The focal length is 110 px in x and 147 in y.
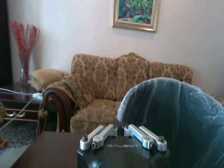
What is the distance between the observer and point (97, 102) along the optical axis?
1.669 meters

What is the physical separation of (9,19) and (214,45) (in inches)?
148.92

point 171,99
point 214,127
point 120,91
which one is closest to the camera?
point 214,127

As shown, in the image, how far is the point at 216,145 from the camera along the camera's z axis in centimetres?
21.0

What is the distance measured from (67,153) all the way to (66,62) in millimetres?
1654

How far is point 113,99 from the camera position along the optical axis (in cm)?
184.0

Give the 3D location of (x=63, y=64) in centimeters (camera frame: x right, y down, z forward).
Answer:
(-92.3, -28.3, 211.6)

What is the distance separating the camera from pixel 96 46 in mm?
2110

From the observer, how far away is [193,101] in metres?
0.244

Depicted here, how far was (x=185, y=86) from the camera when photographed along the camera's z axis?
0.831 feet

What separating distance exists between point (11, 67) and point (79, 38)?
1309mm

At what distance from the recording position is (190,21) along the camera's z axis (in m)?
2.124

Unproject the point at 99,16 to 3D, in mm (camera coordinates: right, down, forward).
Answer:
(-250, -912, 2049)

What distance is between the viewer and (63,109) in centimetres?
128.3

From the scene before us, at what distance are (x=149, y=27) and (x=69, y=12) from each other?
57.36 inches

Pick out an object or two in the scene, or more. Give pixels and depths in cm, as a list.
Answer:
- lined bin wall (175,122): 26.4 cm

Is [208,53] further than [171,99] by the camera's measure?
Yes

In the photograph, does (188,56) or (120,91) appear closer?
(120,91)
